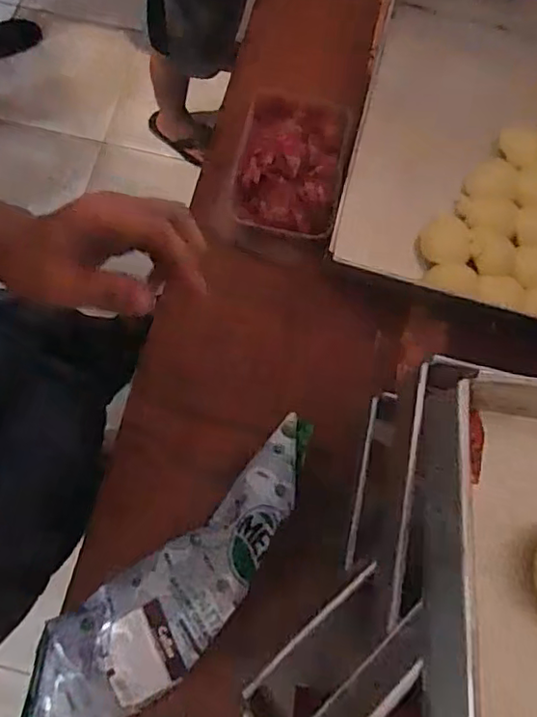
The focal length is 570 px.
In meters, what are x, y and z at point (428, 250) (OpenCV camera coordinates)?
(0.172, -0.121, 0.620)

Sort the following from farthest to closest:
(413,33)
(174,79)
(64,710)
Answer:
(174,79)
(413,33)
(64,710)

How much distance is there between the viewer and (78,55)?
1592mm

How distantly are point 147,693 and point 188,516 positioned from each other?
0.128 metres

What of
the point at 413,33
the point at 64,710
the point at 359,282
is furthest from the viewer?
the point at 413,33

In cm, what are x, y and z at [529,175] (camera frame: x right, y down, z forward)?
(29.3, -20.8, 63.3)

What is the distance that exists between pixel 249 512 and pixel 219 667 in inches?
5.79

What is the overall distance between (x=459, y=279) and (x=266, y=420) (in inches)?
9.70

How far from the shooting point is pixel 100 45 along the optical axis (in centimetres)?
156.1

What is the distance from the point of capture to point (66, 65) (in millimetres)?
1596

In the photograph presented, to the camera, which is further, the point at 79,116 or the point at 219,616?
the point at 79,116

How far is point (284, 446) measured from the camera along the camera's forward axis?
55.9 cm

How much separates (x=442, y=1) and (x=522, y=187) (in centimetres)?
27.7

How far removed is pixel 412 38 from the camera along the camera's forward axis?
2.375ft

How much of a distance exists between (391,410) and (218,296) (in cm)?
20.3

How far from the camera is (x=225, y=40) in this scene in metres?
1.009

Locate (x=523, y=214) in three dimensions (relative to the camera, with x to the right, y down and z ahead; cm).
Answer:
(27.7, -16.1, 62.4)

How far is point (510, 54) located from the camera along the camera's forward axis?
0.714 meters

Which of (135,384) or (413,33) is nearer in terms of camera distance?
(135,384)

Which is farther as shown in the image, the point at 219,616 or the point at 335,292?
the point at 335,292

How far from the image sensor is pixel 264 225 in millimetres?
585

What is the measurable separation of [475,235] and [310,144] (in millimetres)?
202

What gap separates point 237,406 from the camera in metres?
0.603
